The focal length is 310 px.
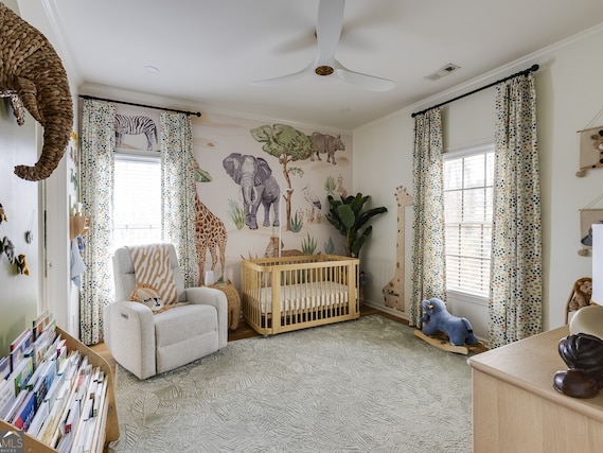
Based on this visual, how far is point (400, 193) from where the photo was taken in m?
4.01

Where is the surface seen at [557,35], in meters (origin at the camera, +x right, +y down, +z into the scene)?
(1.92, -1.43, 2.39)

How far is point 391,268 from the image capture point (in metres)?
4.17

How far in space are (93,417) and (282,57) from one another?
8.87 ft

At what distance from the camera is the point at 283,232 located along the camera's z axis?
432 centimetres

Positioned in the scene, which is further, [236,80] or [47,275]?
[236,80]

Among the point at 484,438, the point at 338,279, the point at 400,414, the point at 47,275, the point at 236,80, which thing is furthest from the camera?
the point at 338,279

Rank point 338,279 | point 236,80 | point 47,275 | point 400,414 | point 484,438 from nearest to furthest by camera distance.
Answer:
point 484,438 → point 400,414 → point 47,275 → point 236,80 → point 338,279

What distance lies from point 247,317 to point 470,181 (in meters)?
2.89

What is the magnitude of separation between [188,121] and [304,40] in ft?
5.78

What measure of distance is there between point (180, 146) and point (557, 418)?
11.9 ft

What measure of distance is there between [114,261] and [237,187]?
5.45ft

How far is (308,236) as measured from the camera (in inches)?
178

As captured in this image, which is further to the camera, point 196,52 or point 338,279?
point 338,279

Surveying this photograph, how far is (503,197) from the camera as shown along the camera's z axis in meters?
2.80

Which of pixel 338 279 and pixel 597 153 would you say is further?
pixel 338 279

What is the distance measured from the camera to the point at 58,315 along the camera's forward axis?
246cm

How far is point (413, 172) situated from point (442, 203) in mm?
503

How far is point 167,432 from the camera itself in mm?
1796

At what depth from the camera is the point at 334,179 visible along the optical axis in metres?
4.73

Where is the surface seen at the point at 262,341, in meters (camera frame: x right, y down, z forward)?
(-0.40, 1.17, 3.21)

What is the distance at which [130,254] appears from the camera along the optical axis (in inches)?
114

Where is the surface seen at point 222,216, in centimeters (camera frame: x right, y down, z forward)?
(-98, -12, 386)
